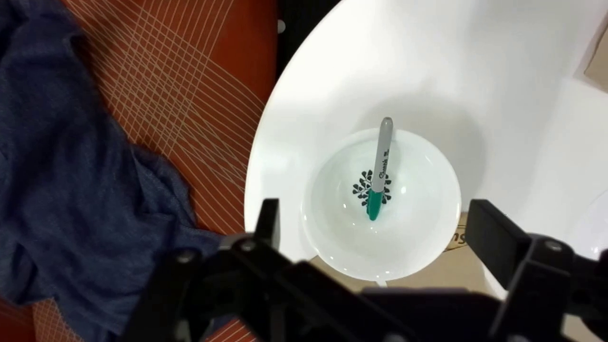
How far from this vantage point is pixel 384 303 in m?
0.089

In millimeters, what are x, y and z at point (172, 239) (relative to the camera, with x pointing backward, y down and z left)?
(-668, 129, 257)

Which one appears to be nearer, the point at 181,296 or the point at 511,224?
the point at 181,296

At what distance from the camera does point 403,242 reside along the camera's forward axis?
1.173ft

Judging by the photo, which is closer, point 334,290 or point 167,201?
point 334,290

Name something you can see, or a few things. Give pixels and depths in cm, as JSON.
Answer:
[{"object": "white bowl", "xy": [427, 227], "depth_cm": 34.5}]

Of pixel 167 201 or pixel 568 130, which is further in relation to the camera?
pixel 167 201

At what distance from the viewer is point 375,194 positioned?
0.350 m

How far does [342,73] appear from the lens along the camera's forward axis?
358mm

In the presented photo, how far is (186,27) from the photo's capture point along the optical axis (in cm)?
61.5

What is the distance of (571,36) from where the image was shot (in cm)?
33.5

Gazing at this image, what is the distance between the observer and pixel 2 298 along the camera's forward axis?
28.54 inches

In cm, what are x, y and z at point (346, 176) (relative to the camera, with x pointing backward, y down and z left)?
(-37.3, 0.5, -4.2)

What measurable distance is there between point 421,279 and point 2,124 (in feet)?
2.120

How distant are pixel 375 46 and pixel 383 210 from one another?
0.172m

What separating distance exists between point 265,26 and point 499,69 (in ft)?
1.456

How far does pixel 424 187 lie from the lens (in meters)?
0.353

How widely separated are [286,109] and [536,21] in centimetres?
25.7
